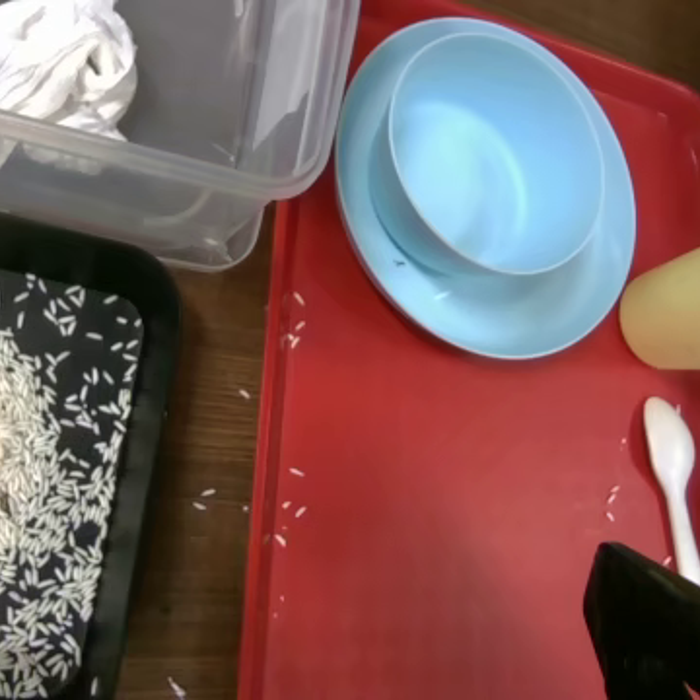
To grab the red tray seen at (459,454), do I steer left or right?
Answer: Right
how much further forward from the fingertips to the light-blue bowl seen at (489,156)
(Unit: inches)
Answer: 11.4 in
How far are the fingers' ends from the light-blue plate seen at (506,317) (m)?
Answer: 0.272 m
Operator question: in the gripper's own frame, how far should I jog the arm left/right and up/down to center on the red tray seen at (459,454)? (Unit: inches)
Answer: 3.5 in right and 4.5 in down
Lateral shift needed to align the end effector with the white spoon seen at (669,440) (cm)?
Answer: 21.9 cm right
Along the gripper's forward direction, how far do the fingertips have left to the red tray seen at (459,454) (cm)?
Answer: 19.2 cm
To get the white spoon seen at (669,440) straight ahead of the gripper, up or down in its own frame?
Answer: Down
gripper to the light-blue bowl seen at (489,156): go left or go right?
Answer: Right
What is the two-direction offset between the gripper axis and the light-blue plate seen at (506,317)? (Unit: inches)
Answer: 4.7 in right and 2.3 in down
